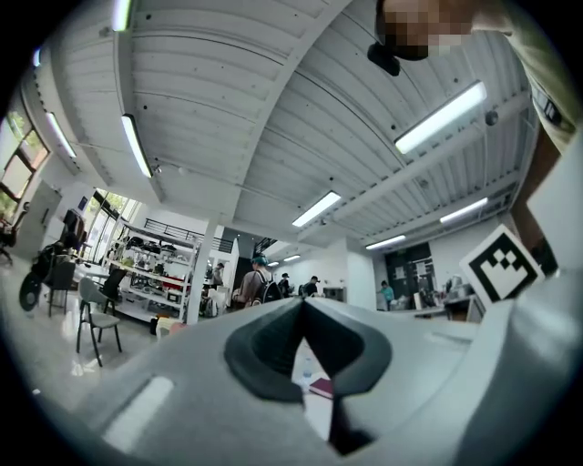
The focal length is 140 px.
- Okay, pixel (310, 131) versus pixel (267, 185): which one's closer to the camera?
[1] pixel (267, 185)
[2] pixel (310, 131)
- 2
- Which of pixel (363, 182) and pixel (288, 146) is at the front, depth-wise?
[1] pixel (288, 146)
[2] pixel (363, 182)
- 1
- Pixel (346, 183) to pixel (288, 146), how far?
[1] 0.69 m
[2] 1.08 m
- 2
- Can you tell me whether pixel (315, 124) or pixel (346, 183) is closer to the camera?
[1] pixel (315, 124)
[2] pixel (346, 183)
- 1
